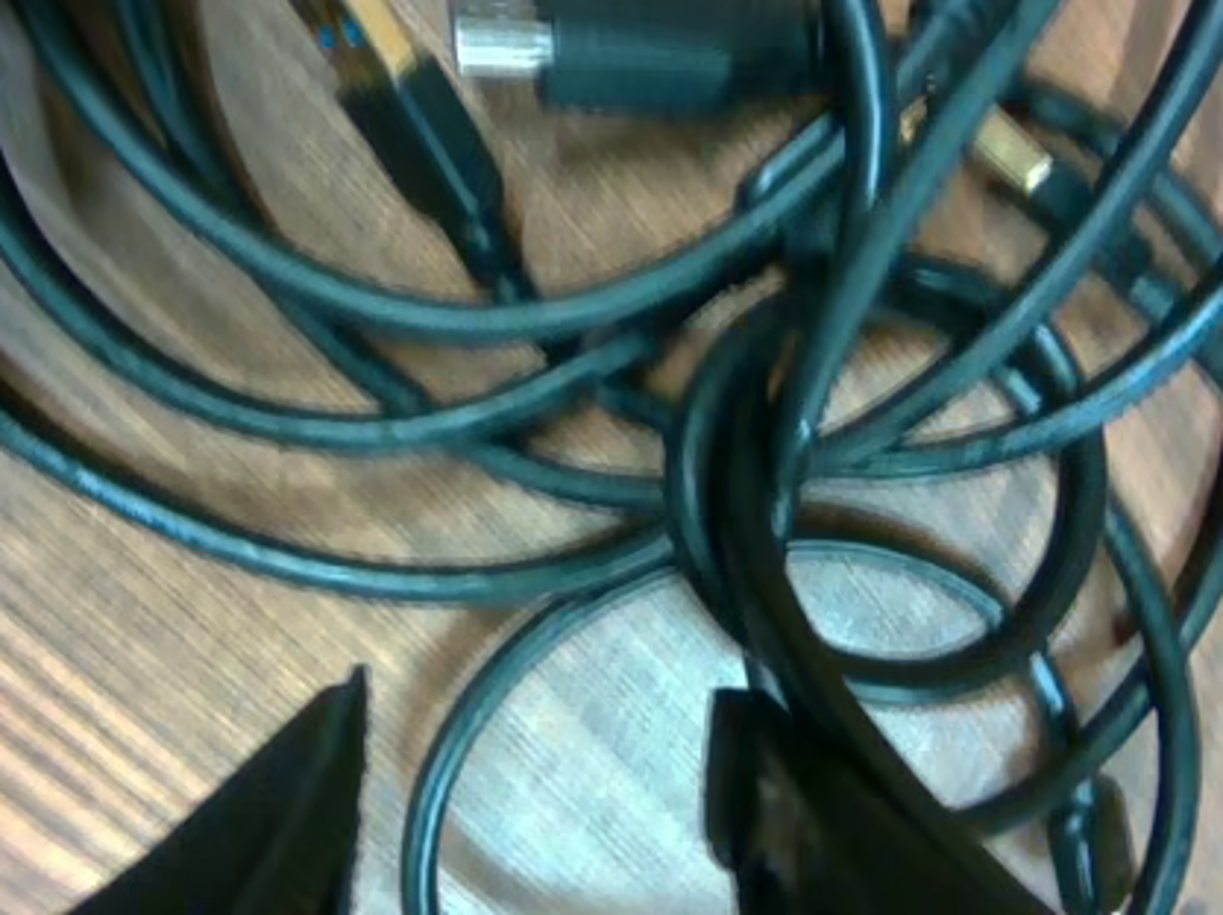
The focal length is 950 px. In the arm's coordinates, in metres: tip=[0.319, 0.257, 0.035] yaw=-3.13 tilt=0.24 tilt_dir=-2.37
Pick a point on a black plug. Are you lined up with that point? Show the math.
Black plug: at (640, 33)
Spot straight below the gripper: (500, 558)
Offset right in the picture ≈ 0.015 m
Offset up in the picture ≈ 0.069 m
Picture right, in the arm's axes = (cos(yaw), sin(yaw)) = (cos(-3.13), sin(-3.13)) = (-1.000, -0.012)
Picture up, in the arm's axes = (-sin(yaw), cos(yaw)) = (0.012, -1.000)
Move = offset right * picture right + offset up * picture up = 0.015 * (-1.000, -0.012) + 0.069 * (0.012, -1.000) = (-0.014, -0.069) m
Target = tip + move = (0.319, 0.257) + (-0.014, -0.069) = (0.305, 0.188) m
Distance to move = sqrt((-0.014)^2 + (-0.069)^2) = 0.070 m
Lined up (within 0.02 m)? 0.070 >= 0.02, so no
